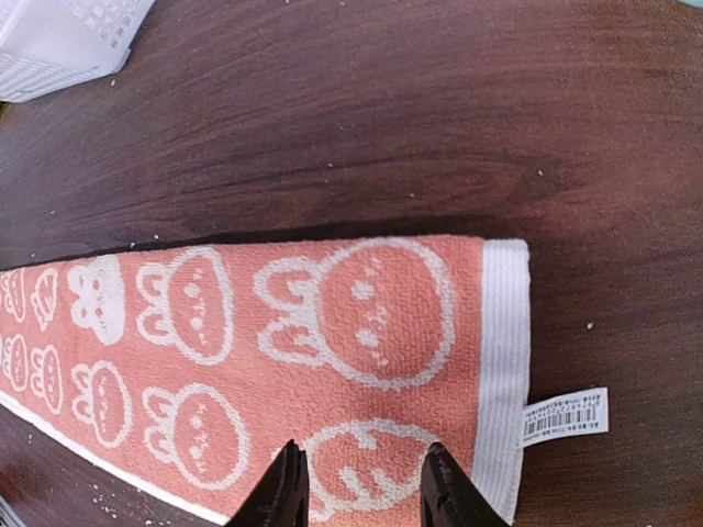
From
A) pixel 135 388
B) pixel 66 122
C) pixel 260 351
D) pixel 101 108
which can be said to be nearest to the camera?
pixel 260 351

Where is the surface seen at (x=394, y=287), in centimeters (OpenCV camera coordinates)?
(1.2, 0.8, 12.0)

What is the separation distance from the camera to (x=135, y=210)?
18.4 centimetres

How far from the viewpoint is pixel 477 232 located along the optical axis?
123 millimetres

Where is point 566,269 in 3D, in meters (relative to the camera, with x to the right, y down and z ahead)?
(0.070, 0.003, 0.111)

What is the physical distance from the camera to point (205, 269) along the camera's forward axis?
0.478 ft

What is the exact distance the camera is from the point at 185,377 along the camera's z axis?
0.15 meters

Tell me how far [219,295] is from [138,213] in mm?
88

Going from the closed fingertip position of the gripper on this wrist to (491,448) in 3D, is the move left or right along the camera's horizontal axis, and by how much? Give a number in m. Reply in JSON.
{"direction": "right", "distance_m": 0.041}

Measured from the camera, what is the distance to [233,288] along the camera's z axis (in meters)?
0.14

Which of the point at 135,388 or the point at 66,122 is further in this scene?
the point at 66,122

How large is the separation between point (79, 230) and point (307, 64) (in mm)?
187

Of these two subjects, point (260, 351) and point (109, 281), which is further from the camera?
point (109, 281)

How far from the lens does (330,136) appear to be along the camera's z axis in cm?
14.8

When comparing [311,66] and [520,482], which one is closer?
[520,482]

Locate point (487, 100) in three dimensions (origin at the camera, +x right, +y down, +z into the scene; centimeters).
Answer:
(5.0, -6.2, 12.8)

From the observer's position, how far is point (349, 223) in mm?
139

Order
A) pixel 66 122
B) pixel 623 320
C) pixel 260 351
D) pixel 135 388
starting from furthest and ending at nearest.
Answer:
pixel 66 122
pixel 135 388
pixel 260 351
pixel 623 320

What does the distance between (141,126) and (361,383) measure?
20.1cm

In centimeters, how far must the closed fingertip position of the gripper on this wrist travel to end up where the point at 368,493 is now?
3.0

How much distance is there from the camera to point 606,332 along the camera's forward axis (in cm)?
10.3

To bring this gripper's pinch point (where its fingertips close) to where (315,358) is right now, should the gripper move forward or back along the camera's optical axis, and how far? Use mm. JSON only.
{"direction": "forward", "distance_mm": 34}

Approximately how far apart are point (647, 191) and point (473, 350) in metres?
0.09

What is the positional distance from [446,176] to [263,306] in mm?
82

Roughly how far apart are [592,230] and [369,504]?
12.1cm

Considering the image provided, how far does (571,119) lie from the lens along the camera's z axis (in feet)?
0.38

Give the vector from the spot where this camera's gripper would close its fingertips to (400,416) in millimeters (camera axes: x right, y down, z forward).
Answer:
(12, -4, 21)
